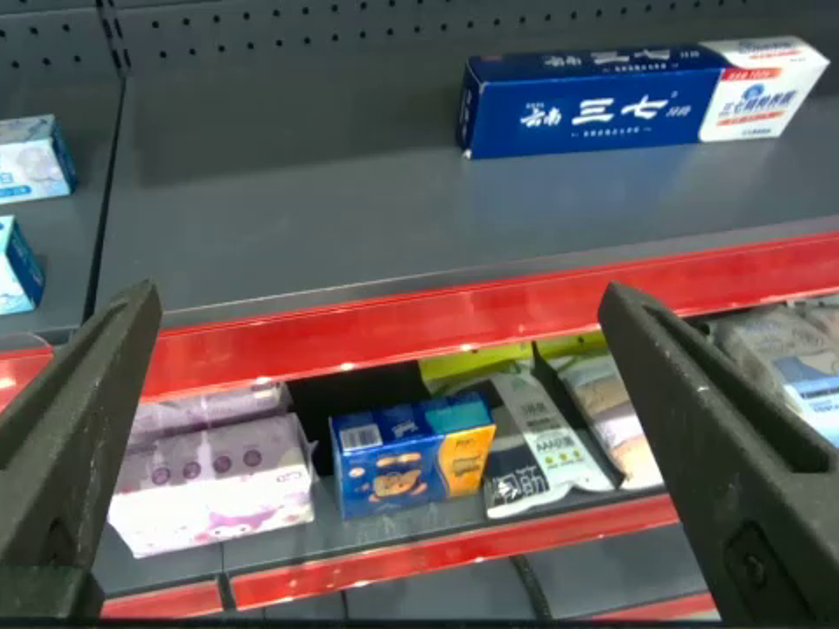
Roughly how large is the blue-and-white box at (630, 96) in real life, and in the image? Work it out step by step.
True span ≈ 23.6 cm
Edge pixels: (460, 109), (816, 83)
Span in pixels = √((816 - 460)² + (109 - 83)²) = 357 px
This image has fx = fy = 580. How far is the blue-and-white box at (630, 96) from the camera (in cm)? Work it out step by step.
Depth = focal length × true span / span in pixels = 580 × 23.6 / 357 = 38.3 cm
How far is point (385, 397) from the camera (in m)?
0.781
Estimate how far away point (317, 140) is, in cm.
42.9
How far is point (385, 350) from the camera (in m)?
0.328
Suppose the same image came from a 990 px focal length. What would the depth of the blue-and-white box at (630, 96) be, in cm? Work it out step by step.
Depth = focal length × true span / span in pixels = 990 × 23.6 / 357 = 65.4 cm
